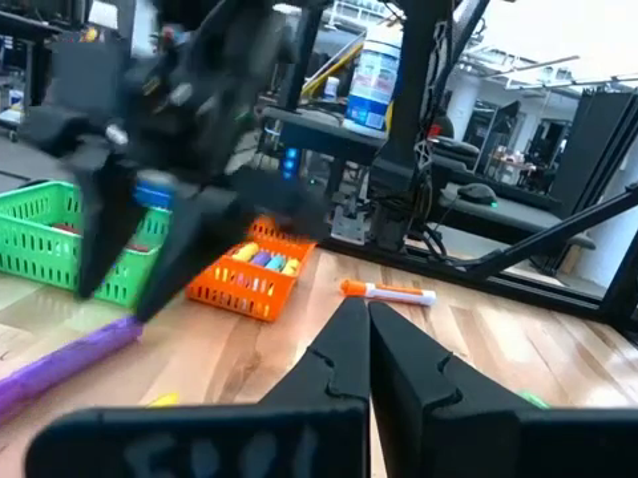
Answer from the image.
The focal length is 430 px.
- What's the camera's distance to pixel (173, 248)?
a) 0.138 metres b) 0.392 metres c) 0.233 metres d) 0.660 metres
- c)
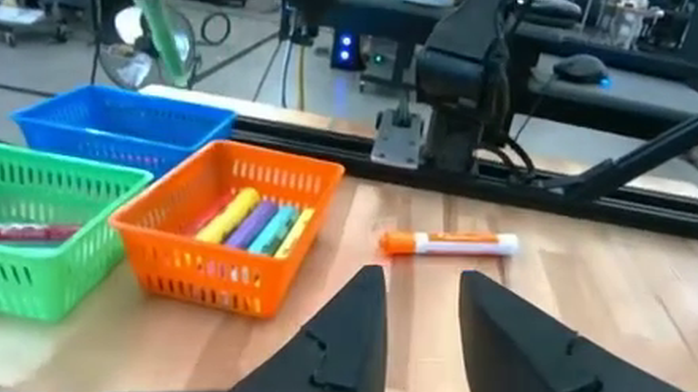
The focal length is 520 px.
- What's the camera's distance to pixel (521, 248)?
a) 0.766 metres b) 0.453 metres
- b)
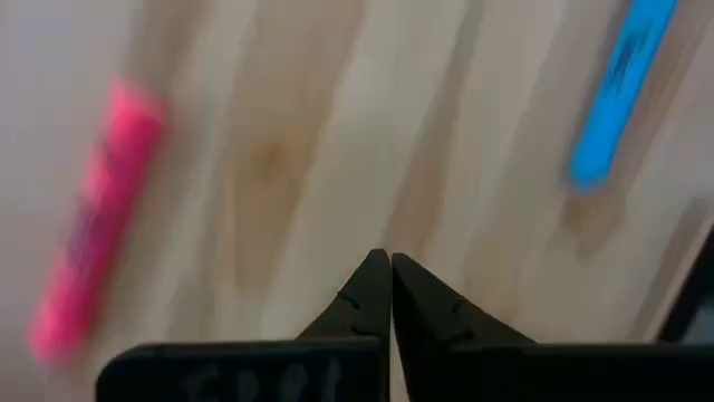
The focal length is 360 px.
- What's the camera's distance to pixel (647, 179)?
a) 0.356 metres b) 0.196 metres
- b)
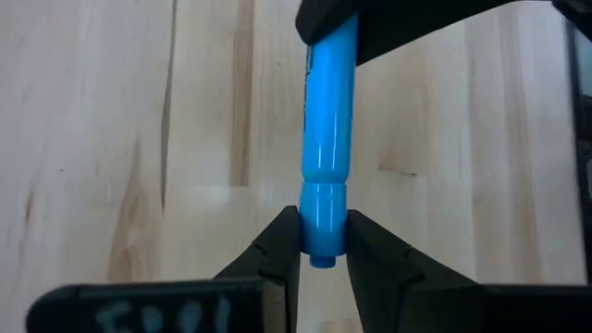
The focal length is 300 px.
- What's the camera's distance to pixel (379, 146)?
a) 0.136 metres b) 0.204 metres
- b)
